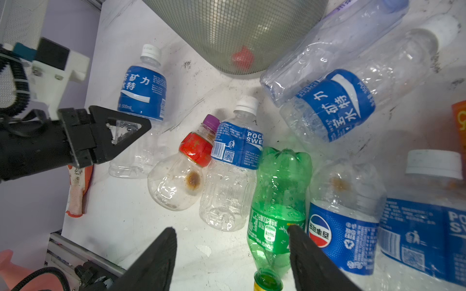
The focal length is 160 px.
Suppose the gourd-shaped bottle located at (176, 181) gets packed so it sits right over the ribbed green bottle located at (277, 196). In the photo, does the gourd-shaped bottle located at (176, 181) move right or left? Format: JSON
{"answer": "right"}
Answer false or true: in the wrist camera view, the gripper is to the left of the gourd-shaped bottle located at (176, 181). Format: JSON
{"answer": "false"}
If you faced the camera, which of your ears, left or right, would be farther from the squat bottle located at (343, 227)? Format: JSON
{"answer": "right"}
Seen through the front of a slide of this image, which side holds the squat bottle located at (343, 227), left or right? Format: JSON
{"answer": "right"}
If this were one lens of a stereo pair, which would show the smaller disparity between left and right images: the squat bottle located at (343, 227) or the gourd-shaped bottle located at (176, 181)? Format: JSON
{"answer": "the gourd-shaped bottle"}
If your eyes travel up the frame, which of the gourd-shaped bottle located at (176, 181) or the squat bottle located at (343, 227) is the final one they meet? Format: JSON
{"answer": "the gourd-shaped bottle"}
